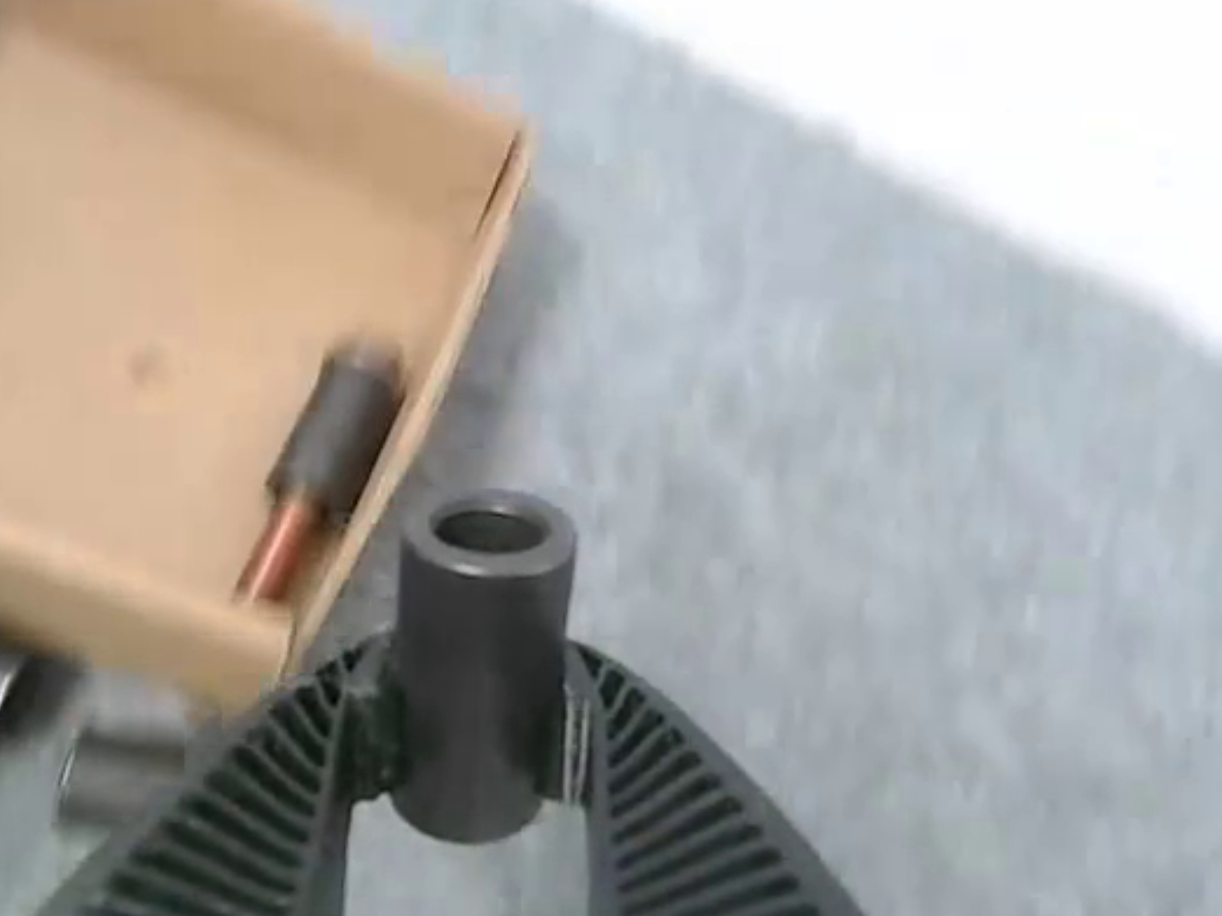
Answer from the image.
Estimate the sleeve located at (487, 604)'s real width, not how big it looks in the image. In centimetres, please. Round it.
It measures about 2 centimetres.
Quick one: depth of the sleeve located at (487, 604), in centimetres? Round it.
Roughly 11 centimetres from the viewpoint.
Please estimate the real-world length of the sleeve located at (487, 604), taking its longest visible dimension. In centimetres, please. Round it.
Estimated 4 centimetres.
